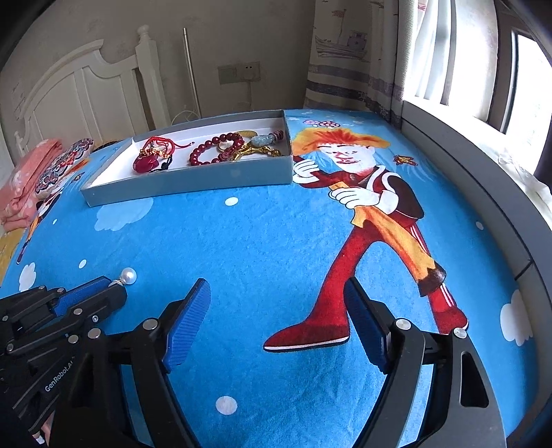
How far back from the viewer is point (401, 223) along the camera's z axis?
0.554 ft

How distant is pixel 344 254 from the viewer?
0.152m

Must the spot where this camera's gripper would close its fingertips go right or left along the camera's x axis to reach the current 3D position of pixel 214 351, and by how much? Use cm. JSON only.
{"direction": "left", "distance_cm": 3.9}

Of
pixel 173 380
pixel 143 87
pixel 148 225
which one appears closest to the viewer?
pixel 173 380

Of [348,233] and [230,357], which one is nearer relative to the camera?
[230,357]

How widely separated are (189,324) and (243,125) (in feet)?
1.037

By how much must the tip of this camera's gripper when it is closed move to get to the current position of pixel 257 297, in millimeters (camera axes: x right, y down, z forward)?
(-14, 9, 4)

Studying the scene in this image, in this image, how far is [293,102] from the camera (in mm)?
809

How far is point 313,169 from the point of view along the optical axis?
230 mm

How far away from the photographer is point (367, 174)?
0.734ft

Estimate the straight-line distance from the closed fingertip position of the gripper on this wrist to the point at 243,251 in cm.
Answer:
4.4

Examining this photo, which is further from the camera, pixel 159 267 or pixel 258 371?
pixel 159 267

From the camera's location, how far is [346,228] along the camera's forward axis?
0.170 m

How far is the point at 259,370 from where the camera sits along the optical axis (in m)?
0.101

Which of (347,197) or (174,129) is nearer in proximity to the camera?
(347,197)

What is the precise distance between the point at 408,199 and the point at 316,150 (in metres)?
0.131

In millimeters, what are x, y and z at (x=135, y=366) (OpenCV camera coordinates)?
(-46, 45, 46)

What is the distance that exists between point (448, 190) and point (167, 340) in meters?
0.305

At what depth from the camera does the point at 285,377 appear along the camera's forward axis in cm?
9.7

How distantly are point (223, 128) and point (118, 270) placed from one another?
270 mm

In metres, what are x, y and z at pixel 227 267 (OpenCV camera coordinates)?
(-0.036, 0.029, 0.150)

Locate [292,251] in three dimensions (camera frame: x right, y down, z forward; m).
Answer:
(0.011, 0.018, 0.157)

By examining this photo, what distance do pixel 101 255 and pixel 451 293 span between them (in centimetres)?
31.7

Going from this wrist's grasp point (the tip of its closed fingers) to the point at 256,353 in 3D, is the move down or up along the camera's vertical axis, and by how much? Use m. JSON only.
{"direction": "down", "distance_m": 0.036}

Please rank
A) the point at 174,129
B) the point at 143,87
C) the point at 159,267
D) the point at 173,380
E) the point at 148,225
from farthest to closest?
1. the point at 143,87
2. the point at 174,129
3. the point at 148,225
4. the point at 159,267
5. the point at 173,380

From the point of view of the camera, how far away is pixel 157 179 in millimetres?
197

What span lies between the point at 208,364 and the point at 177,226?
12.5cm
